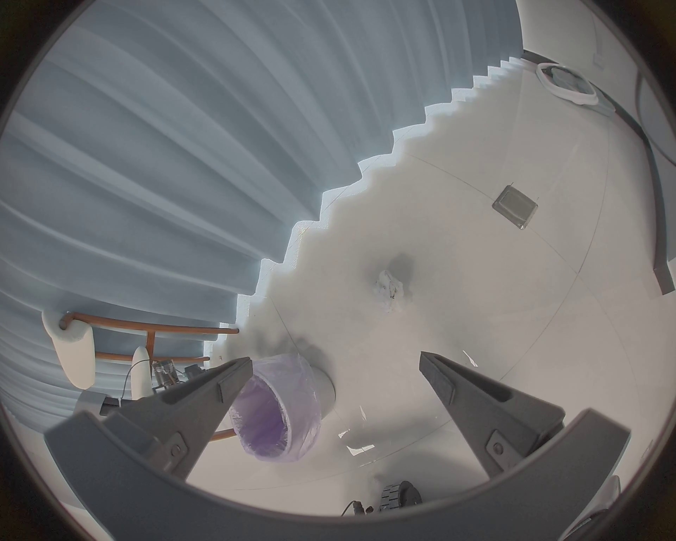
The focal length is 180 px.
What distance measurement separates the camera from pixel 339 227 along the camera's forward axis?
2.206 ft

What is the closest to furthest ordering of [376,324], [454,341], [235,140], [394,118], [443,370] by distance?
[443,370] → [235,140] → [454,341] → [376,324] → [394,118]

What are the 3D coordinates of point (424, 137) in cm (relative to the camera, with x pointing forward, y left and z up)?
(60.9, -35.9, 55.2)

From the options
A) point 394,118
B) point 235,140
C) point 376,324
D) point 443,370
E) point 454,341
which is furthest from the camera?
point 394,118

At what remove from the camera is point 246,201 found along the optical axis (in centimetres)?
53.5

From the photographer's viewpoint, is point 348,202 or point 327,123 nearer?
point 327,123

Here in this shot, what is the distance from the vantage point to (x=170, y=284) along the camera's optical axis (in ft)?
1.705

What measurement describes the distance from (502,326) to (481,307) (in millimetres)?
75

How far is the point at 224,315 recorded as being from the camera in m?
0.725

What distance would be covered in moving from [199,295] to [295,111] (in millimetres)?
728

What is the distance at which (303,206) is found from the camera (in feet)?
2.011

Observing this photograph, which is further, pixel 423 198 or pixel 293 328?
pixel 293 328

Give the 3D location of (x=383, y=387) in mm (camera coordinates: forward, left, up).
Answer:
(445, -126, -323)

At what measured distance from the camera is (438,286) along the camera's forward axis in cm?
45.6

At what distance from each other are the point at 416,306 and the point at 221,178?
666 mm

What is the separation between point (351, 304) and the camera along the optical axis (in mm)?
564

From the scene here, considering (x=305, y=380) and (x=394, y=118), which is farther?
(x=394, y=118)

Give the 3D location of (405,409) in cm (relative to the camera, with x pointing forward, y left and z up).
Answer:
(39.9, -18.0, -37.1)

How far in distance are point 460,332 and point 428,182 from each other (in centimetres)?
48.6

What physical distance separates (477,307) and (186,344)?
1237 mm

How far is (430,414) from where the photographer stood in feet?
1.199

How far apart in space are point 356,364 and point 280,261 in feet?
1.526

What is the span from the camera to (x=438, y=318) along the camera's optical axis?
0.435m
